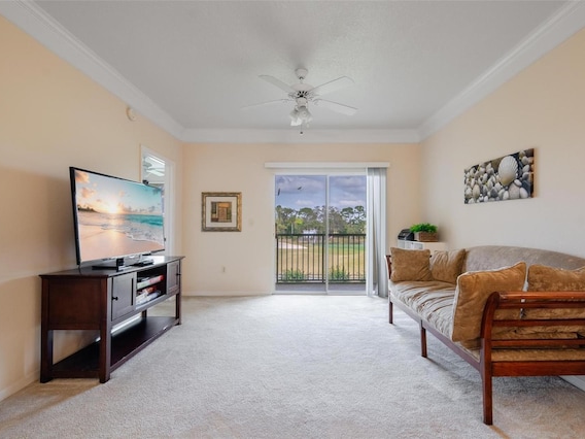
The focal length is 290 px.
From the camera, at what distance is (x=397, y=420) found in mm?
1683

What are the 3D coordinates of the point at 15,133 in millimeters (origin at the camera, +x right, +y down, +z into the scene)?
(-1915, -598, 2100)

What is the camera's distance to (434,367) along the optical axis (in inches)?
90.7

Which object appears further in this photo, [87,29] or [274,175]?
[274,175]

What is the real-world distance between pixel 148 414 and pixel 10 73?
8.01 ft

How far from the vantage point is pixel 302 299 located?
4513 millimetres

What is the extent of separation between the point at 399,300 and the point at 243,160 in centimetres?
327

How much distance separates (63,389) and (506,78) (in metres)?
4.55

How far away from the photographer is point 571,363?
64.6 inches

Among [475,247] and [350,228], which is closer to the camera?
[475,247]

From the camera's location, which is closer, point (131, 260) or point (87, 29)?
point (87, 29)

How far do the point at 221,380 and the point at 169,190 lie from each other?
3188 mm

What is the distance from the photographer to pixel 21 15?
82.7 inches

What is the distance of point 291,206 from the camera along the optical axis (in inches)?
200

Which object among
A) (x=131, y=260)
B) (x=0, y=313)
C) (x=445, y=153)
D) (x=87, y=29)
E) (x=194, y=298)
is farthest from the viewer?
(x=194, y=298)

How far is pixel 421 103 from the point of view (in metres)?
3.66

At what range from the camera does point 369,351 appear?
2.62 metres

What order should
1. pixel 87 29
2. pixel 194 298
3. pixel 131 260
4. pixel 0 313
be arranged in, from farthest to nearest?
1. pixel 194 298
2. pixel 131 260
3. pixel 87 29
4. pixel 0 313

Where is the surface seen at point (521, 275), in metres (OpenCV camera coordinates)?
(1.40, 0.34, 1.69)

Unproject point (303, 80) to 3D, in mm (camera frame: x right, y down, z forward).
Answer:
(121, -1449, 3013)

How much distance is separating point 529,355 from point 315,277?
12.7ft

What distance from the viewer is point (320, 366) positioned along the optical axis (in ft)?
7.80

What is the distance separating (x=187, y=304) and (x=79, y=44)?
10.6ft
